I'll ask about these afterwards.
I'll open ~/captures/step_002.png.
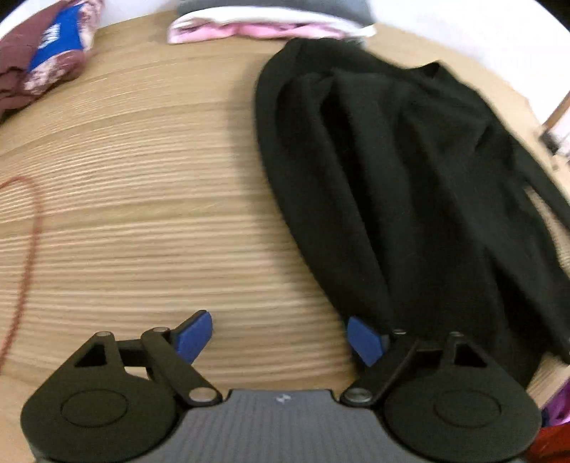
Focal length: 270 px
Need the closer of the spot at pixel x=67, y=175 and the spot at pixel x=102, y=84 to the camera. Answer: spot at pixel x=67, y=175
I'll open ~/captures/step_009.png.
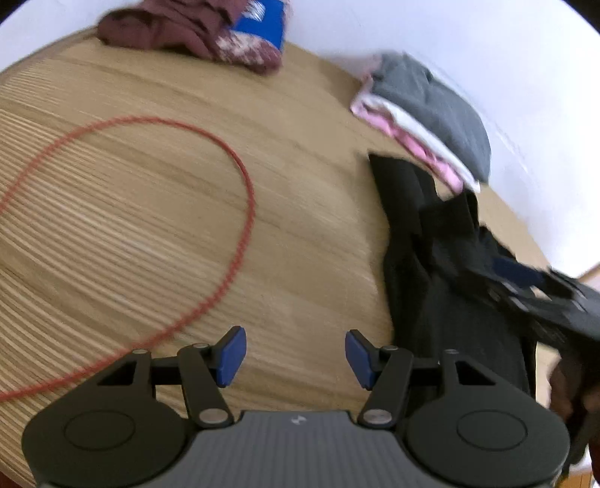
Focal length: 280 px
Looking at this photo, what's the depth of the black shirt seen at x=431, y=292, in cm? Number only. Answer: 24.2
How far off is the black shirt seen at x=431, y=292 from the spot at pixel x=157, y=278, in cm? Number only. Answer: 23.0
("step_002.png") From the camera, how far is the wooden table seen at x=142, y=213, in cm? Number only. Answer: 17.9
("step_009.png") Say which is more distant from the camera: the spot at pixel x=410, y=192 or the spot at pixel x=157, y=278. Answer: spot at pixel x=410, y=192
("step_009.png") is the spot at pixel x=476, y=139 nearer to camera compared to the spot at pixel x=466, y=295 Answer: no
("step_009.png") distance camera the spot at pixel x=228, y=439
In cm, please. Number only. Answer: 4.8
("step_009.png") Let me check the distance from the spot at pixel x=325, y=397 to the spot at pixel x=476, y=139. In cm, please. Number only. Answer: 57.4
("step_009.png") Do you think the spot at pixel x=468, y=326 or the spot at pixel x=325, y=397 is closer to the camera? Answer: spot at pixel x=325, y=397
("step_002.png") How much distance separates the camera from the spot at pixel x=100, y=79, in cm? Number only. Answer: 24.8
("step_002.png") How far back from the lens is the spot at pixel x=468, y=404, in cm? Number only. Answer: 4.3
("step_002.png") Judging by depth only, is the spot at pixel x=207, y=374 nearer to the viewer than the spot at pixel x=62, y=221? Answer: yes
